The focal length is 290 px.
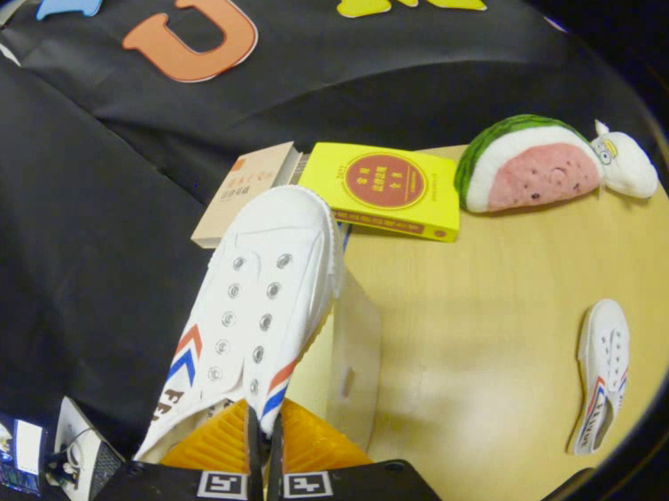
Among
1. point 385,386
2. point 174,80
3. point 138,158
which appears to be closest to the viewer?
point 385,386

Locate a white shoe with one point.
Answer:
(255,310)

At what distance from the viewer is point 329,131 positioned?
2.059 ft

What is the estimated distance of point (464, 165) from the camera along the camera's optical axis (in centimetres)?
40.8

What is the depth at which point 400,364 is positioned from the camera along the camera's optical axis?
1.143ft

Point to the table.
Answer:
[493,372]

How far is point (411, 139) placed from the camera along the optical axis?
2.027 feet

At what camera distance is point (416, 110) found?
545 millimetres

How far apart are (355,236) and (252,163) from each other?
0.284m

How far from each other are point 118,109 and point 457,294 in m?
0.932

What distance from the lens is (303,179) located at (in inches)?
18.37

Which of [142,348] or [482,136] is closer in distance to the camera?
[482,136]

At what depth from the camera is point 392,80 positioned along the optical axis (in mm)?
490

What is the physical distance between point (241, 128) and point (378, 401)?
711 mm

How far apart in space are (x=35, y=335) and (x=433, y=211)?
110.4 centimetres

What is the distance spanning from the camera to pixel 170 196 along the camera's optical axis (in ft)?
2.525

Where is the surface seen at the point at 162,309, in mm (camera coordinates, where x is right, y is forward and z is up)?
(-552, 788, -217)

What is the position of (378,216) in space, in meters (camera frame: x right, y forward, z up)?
(0.068, 0.425, 0.059)
